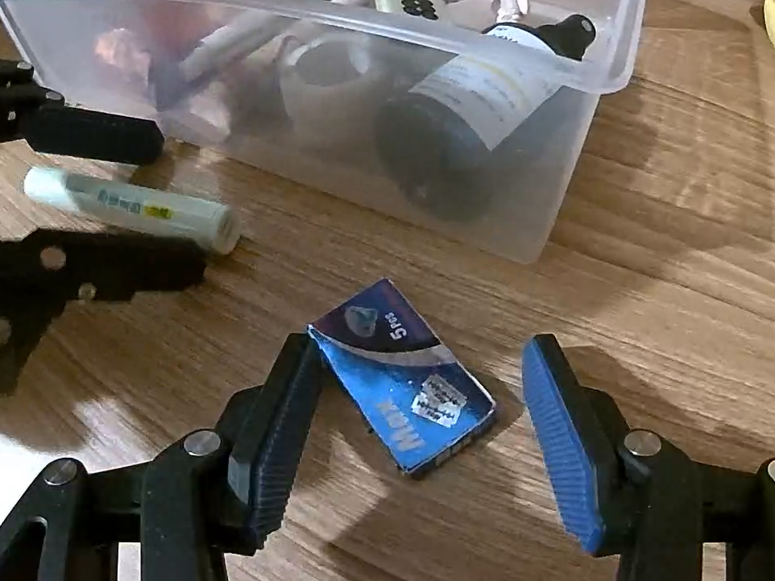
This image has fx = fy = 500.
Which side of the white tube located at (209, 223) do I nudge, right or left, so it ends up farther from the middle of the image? Right
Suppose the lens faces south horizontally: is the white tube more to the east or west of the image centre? East
